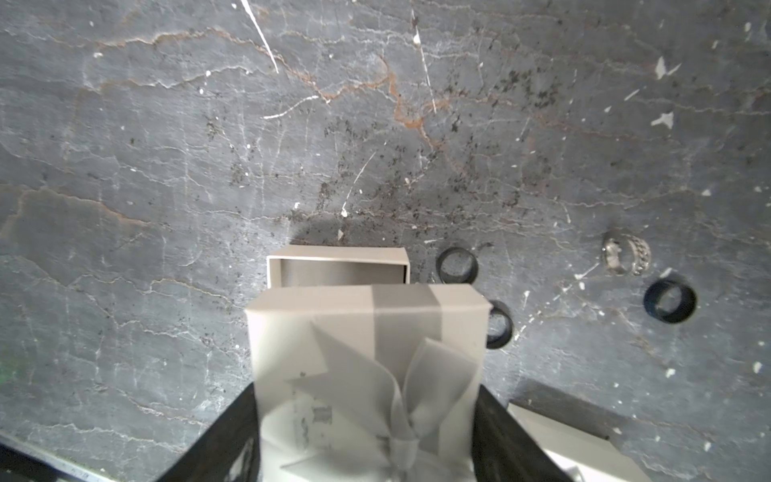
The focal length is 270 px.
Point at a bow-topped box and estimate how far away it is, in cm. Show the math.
Location: (368, 357)
Edges: (254, 383), (478, 383)
Apparent size = 478 - 254 = 224 px
Actual size: about 6.7 cm
Distance = focal length * actual size / apparent size = 270 * 6.7 / 224 = 8.1 cm
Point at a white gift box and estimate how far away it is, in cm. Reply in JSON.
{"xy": [381, 318], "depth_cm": 7.5}
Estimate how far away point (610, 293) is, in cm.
16.1
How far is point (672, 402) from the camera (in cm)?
17.2
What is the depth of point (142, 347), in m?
0.18
